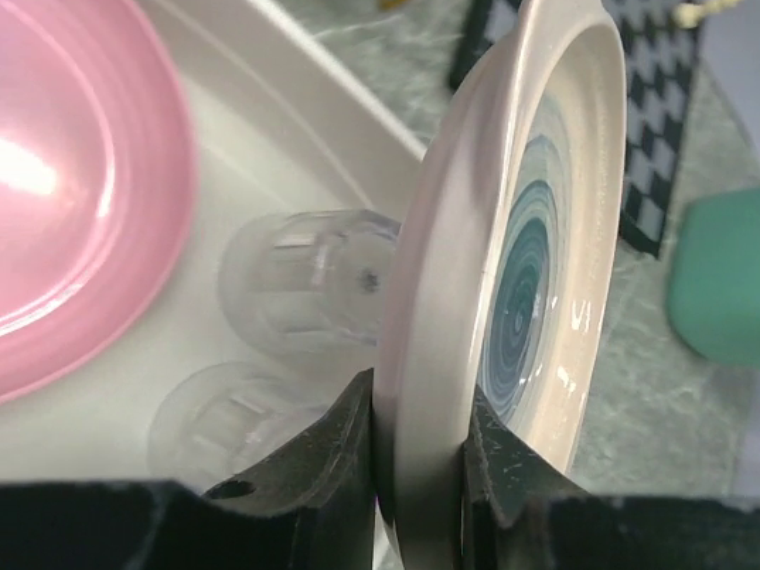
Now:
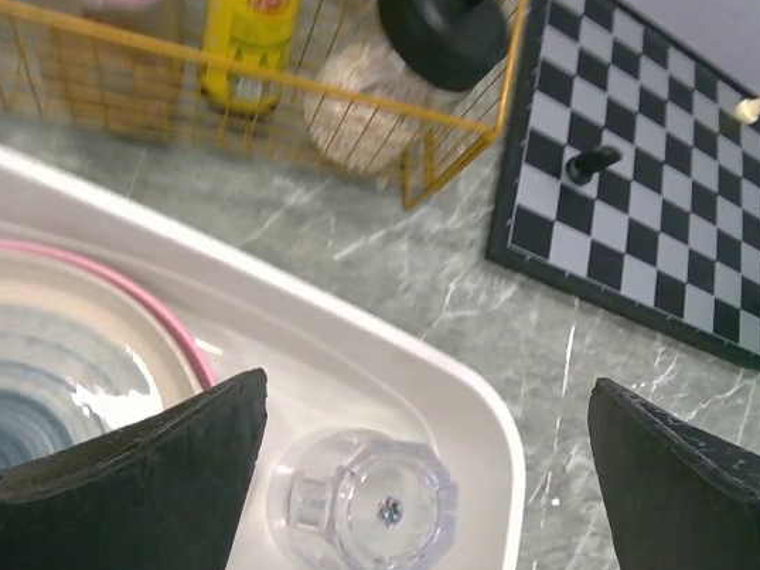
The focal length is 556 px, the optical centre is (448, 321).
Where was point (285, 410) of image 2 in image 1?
[244, 185]
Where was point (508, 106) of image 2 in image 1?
out of view
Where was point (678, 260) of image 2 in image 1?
hidden
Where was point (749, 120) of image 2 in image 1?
[686, 25]
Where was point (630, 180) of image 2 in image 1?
hidden
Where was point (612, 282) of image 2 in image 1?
hidden
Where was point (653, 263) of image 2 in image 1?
hidden
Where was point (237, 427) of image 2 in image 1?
on the gripper
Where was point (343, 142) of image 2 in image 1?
out of view
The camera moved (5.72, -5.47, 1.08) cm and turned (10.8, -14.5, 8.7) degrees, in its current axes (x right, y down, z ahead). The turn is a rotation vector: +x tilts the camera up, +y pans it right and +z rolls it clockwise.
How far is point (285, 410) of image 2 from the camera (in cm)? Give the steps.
Same point in image 1: (244, 185)
Lens distortion: small
Without the rotation = (244, 185) rotated by (-10.8, 14.5, -8.7) degrees = (387, 317)
Disparity in x = 387 − 285 = 102 px
Pixels from centre = 387 − 448 = -61 px
Depth = (focal length × move right − pixels from centre × move ahead) ÷ disparity = (556 × 5.72 − (-61) × 1.08) ÷ 102 = (3180.32 − (-65.88)) ÷ 102 = 3246.2 ÷ 102 = 31.8 cm
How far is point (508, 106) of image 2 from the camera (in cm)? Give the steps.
Same point in image 1: out of view, so can't triangulate
Depth by eye ≈ 43.8 cm
